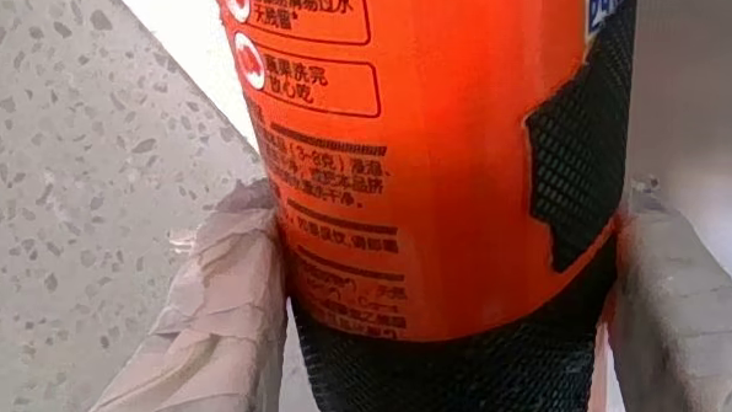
1. How far into the scene is pixel (709,208), counting from the camera?
Close to 0.227 meters.
2. What's the camera depth reading for pixel (64,347)?
It's about 0.206 meters away.
3. I'd like to know the distance between pixel (709,208) and pixel (46,83).
Just about 0.182 meters.
4. Is pixel (715,53) nearer than 0.1 meters to the camera or not? (yes/no)
No.
5. If I drew a straight line from pixel (64,347) to pixel (715,53), how long would it be?
I get 0.177 meters.
